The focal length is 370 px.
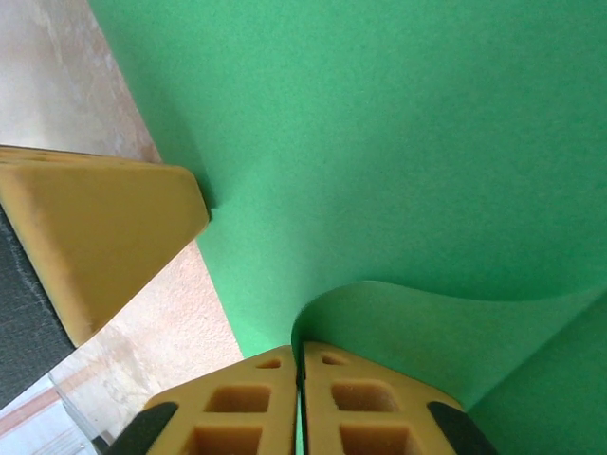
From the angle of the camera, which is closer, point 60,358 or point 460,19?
point 460,19

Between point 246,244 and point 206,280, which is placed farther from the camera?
point 206,280

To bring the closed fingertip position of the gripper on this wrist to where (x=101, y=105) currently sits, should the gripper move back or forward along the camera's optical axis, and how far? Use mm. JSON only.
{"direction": "forward", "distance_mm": 23}

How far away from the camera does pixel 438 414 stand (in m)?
0.06

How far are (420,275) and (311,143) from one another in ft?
0.10

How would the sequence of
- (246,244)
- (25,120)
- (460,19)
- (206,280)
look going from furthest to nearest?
(25,120) → (206,280) → (246,244) → (460,19)

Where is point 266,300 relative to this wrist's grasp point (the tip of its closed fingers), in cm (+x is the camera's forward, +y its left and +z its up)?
(0.3, 1.0, 1.4)

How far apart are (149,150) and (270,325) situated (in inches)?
2.38

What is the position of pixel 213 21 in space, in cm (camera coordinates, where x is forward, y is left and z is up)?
(7.2, 1.7, 3.9)

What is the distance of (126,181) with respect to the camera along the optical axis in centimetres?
7.4

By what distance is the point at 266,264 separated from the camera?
0.09 metres

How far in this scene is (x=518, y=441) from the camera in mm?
60

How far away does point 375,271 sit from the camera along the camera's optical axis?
69mm

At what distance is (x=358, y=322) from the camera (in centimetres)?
7.5

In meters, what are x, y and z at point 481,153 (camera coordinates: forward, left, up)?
(0.050, -0.024, 0.010)

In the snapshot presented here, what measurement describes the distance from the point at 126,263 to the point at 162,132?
41 mm

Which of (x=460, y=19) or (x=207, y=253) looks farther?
(x=207, y=253)

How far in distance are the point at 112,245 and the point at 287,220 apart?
35 millimetres

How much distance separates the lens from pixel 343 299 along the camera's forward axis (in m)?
0.08

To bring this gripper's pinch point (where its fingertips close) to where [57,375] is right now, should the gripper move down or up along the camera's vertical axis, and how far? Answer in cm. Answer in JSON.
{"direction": "down", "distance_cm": 17.5}

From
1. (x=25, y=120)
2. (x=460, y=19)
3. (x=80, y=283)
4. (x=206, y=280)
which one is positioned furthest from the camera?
(x=25, y=120)

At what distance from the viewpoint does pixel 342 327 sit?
78mm

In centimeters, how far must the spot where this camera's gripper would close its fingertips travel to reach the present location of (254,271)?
2.5

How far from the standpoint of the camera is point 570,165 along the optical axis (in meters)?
0.04

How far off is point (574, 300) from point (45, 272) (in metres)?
0.08

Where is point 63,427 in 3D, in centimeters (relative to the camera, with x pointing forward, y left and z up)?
(62.3, 40.1, -34.1)

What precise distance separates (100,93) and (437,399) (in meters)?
0.12
